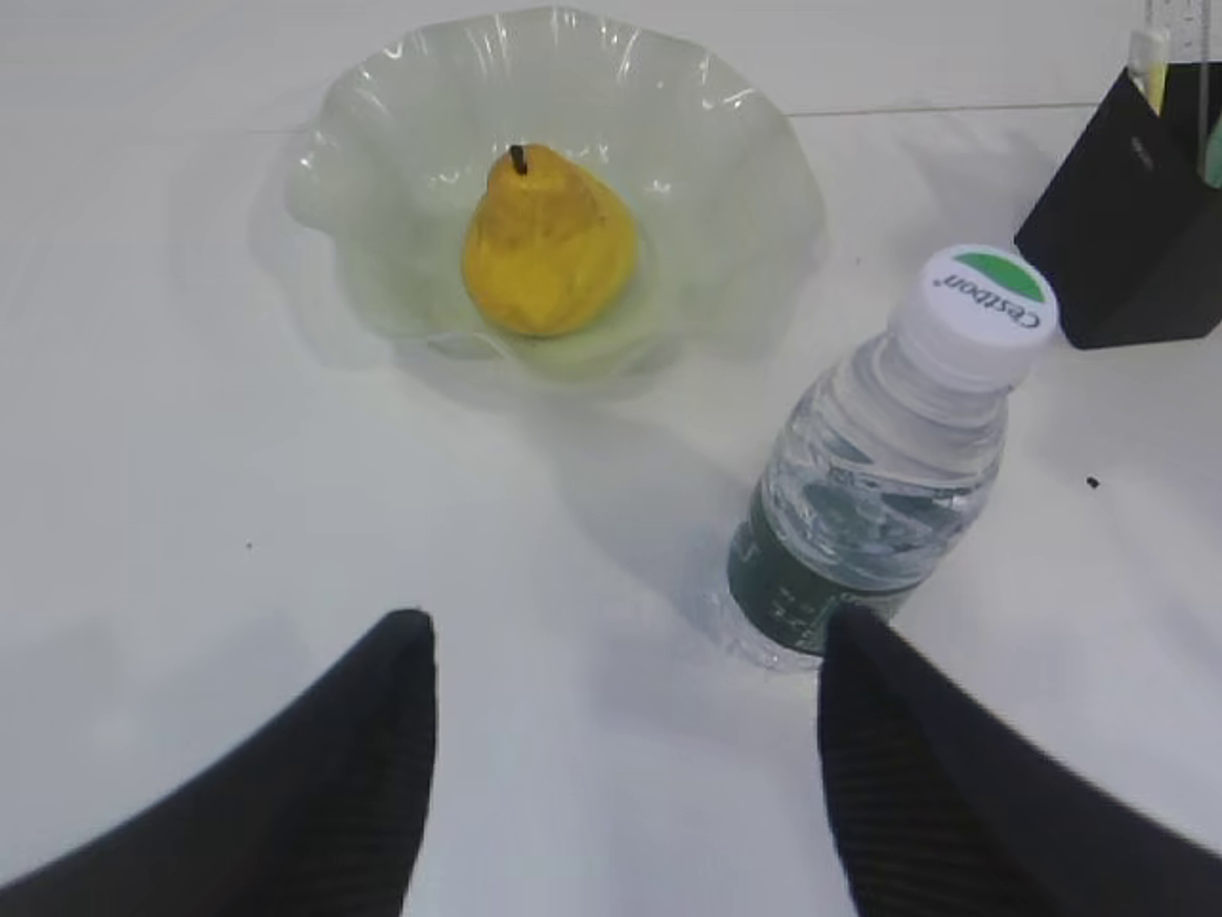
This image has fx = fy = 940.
Query: depth of the yellow pear
Result: approx. 36.1 centimetres
Query: Edge to edge, how wide is the yellow pear?
Result: approx. 6.9 centimetres
